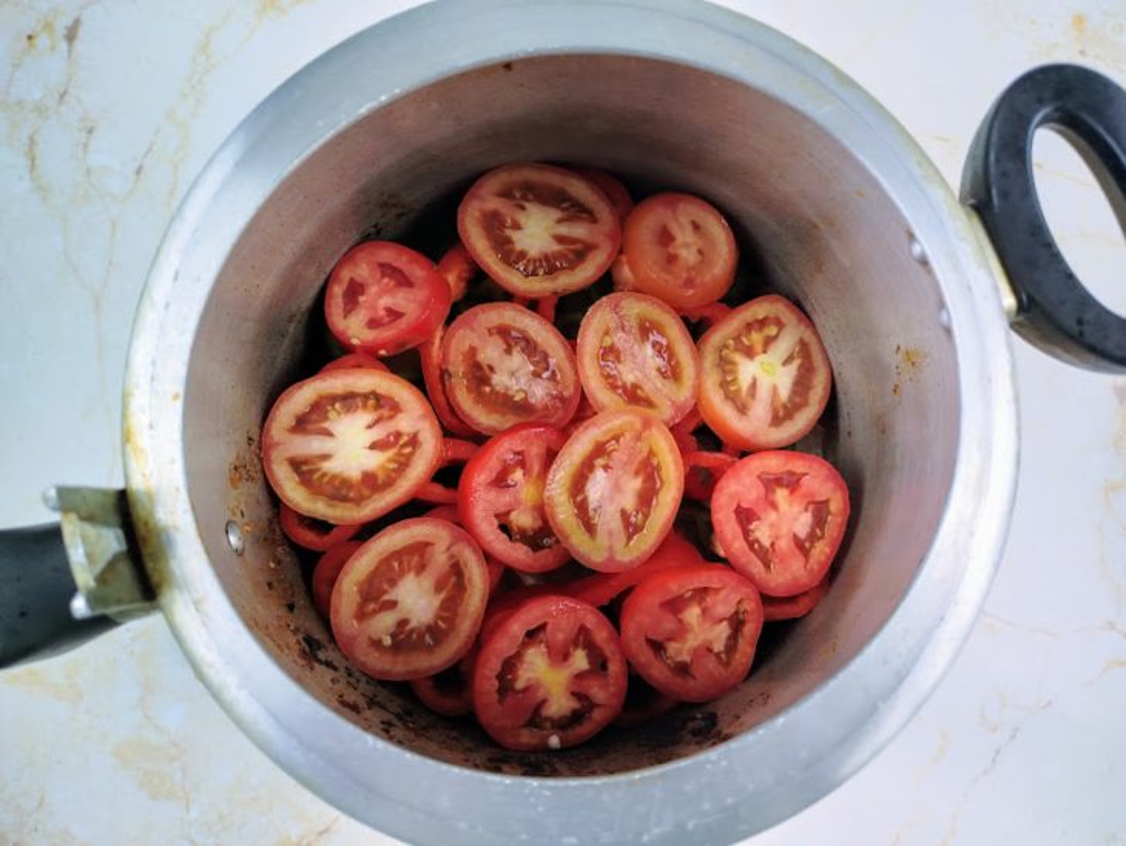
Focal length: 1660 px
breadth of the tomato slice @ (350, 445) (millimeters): 61
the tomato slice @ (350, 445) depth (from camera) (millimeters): 563
